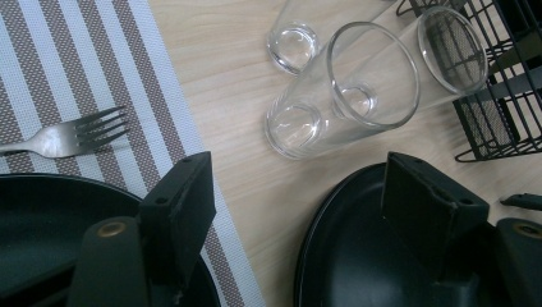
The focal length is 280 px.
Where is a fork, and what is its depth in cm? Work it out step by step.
Position in the image: (67, 136)
Opposite edges: (60, 123), (70, 156)
Apparent span = √((70 - 60)² + (156 - 123)²) = 34 px
Actual span ≈ 2.3 cm
Distance = focal length · actual span / apparent span = 280 · 2.3 / 34 = 18.9 cm
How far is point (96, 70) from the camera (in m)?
0.200
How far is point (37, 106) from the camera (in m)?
0.182
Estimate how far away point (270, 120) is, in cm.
22.2
